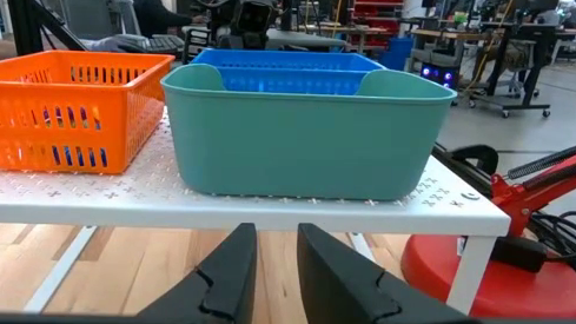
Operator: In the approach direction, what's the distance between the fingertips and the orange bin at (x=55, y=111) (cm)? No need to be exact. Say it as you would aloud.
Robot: Twelve centimetres.
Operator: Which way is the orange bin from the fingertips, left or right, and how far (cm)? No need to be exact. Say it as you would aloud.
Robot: Eleven centimetres left.
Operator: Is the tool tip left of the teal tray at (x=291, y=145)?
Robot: Yes.
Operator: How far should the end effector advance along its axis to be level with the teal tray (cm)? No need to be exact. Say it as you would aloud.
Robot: Nine centimetres.
